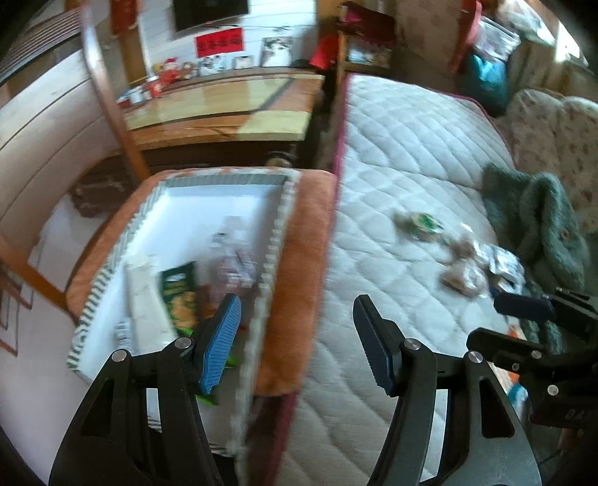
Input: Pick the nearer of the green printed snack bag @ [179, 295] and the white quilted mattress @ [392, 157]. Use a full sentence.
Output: Between the green printed snack bag @ [179, 295] and the white quilted mattress @ [392, 157], the one that comes first in depth is the green printed snack bag.
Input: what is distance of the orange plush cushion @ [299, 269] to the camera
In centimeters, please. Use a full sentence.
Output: The distance from the camera to the orange plush cushion @ [299, 269] is 26.5 centimeters.
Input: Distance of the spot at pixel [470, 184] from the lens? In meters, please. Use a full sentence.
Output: The spot at pixel [470, 184] lies at roughly 0.415 meters from the camera.
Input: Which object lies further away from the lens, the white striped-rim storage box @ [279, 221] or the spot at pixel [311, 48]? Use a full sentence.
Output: Of the two, the white striped-rim storage box @ [279, 221] and the spot at pixel [311, 48], the farther is the spot at pixel [311, 48].
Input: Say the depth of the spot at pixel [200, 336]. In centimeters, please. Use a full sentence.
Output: In camera coordinates, the spot at pixel [200, 336] has a depth of 8.1 centimeters.
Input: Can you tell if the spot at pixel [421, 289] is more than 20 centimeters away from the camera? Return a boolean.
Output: True
